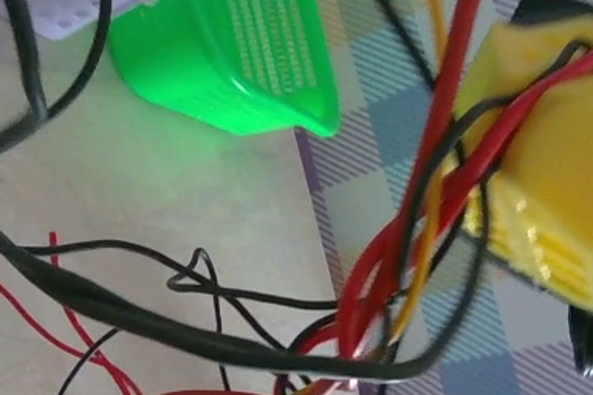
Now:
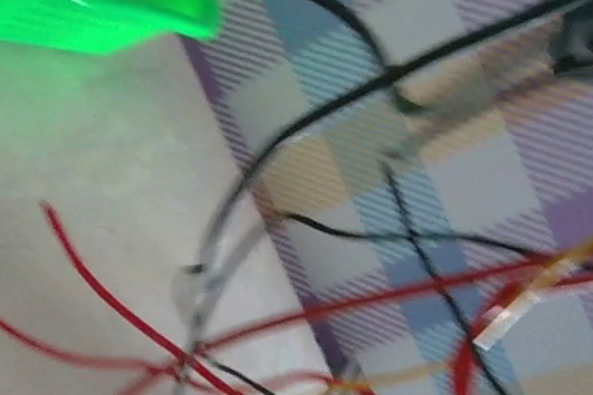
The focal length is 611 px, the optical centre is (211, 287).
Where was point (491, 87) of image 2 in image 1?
hidden
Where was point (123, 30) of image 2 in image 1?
[262, 118]
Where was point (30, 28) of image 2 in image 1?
[197, 104]
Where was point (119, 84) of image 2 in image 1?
[245, 160]
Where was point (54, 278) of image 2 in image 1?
[175, 294]
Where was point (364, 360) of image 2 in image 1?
out of view
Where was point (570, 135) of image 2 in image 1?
out of view
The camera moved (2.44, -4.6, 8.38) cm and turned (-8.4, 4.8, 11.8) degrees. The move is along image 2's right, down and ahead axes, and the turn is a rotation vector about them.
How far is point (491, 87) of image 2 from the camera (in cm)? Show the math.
Match in image 1: hidden, so can't triangulate
Depth by eye ≈ 61.5 cm
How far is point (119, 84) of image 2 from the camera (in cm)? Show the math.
Match in image 1: (245, 160)
Lens distortion: small
With the camera's turn undone = (245, 160) rotated by (8.4, -4.8, -11.8) degrees = (157, 64)
Disparity in x = 157 − 119 = 38 px
Pixels from centre = 157 − 211 = -54 px
Depth = (focal length × move right − pixels from centre × move ahead) / disparity = (611 × 2.44 − (-54) × 8.38) / 38 = (1490.84 − (-452.52)) / 38 = 1943.36 / 38 = 51.1 cm
